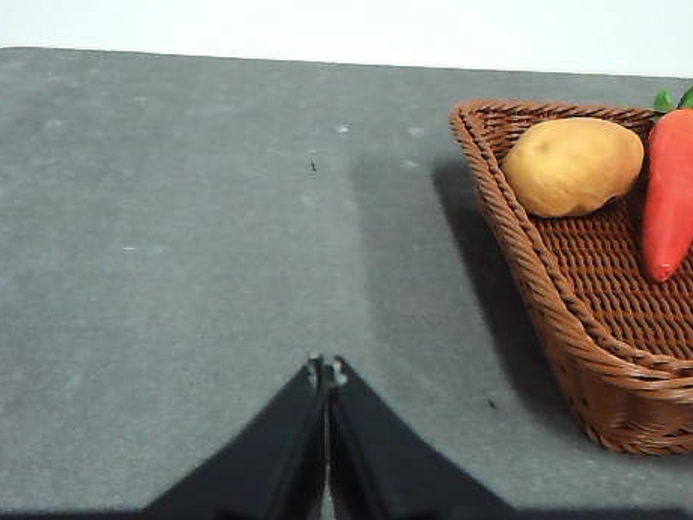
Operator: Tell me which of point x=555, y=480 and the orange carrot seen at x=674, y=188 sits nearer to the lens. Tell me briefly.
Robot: Point x=555, y=480, it seems.
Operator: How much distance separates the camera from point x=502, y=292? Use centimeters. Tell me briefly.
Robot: Approximately 38.7 centimeters.
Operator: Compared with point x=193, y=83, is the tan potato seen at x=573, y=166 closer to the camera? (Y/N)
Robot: Y
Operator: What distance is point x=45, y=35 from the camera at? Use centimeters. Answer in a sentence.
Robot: The depth is 70.0 centimeters.
